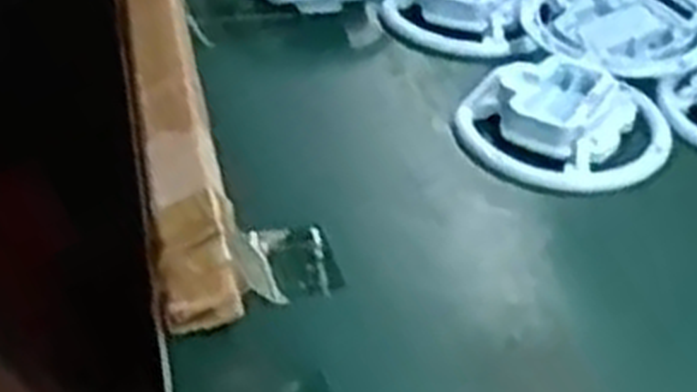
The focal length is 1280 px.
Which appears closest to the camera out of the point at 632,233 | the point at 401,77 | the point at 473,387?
the point at 473,387

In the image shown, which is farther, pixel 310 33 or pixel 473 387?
pixel 310 33

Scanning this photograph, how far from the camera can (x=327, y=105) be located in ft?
2.300

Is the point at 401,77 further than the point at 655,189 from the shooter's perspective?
Yes

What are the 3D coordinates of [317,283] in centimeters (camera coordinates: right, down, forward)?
(-1.3, 3.7, 54.4)

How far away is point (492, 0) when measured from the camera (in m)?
0.732

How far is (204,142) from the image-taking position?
23.01 inches

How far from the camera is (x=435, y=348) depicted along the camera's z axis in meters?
0.515

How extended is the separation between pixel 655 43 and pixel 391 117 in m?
0.155

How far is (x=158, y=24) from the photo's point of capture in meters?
0.657

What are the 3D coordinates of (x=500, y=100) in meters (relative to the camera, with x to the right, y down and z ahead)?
(0.076, -0.048, 0.644)

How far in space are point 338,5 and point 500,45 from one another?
101 millimetres

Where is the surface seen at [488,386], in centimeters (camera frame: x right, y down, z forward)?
(5.4, 7.3, 50.0)

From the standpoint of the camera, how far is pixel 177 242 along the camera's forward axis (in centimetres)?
53.0

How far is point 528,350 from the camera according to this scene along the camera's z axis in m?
0.523

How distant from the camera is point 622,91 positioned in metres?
0.657

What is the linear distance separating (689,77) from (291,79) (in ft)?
0.711

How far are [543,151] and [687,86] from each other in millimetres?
100

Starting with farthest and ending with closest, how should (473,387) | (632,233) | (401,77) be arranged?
(401,77)
(632,233)
(473,387)

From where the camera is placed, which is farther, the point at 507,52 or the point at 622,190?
the point at 507,52

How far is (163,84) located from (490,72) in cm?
17.4

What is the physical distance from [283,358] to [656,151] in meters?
0.236

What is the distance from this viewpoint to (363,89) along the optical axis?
2.307ft
